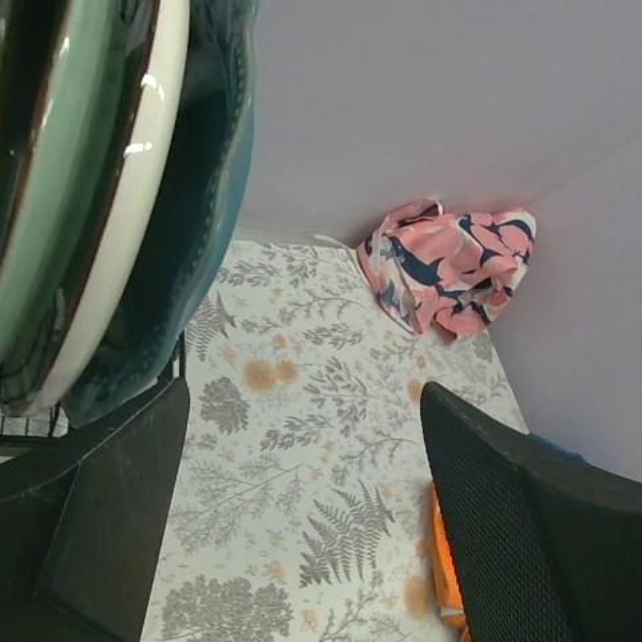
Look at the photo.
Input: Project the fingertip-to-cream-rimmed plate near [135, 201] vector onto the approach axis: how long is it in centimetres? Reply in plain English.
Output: Estimated 2.2 centimeters.
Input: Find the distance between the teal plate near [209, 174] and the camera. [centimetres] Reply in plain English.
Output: Maybe 15.4 centimeters.
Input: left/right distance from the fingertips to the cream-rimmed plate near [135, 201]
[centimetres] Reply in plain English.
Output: Maybe 4.0 centimeters to the left.
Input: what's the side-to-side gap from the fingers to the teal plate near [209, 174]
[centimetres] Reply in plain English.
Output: 2.7 centimeters to the left or so.
